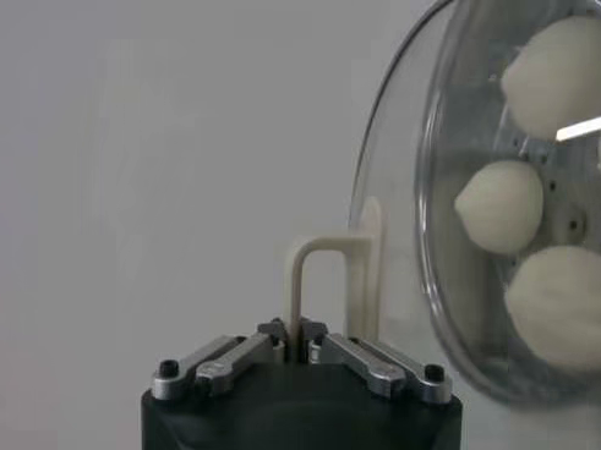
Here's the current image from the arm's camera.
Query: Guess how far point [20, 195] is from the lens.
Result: 58.0 cm
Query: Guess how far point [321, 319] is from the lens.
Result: 57.2 cm
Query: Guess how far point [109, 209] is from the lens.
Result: 58.2 cm
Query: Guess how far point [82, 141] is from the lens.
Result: 58.7 cm
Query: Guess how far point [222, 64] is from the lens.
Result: 59.0 cm
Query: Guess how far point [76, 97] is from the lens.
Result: 59.0 cm
